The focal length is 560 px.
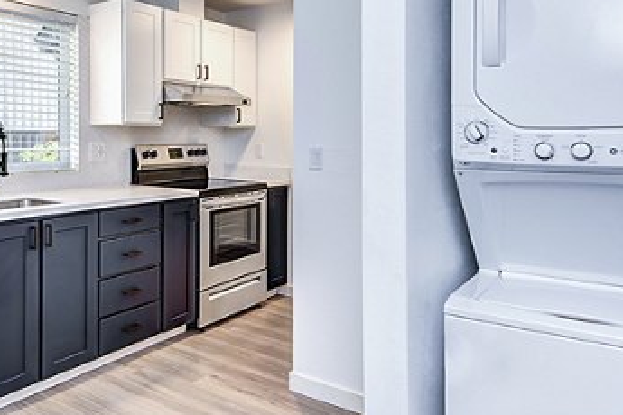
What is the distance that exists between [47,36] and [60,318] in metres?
1.78

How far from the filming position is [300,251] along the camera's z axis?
2.88m

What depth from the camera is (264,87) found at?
4.59m

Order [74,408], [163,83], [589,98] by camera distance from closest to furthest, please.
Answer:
[589,98]
[74,408]
[163,83]

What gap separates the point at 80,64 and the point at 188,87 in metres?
0.76

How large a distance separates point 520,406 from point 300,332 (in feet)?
5.32

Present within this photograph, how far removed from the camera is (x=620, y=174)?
136cm

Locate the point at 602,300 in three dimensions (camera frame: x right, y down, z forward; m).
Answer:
(0.66, 0.21, 1.45)

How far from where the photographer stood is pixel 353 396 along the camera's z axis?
277cm

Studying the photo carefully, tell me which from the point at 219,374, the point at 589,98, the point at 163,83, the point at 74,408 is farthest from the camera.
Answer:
the point at 163,83

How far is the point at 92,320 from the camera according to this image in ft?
9.53

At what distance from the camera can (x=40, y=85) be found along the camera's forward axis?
3.29 meters

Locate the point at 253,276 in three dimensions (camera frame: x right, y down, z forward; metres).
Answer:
(-0.43, 0.50, 4.12)

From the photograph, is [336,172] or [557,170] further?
[336,172]

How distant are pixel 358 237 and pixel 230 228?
136 cm

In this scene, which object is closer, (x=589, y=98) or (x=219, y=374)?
(x=589, y=98)

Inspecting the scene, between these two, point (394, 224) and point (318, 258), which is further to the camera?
point (318, 258)

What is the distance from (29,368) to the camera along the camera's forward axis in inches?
102

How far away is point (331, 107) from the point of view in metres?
2.73

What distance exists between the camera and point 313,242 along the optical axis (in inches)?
112

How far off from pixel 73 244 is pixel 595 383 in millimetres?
2298

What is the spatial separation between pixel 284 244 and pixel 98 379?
1944 mm

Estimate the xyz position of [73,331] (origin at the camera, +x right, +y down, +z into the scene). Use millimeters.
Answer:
(-1217, 631, 2794)
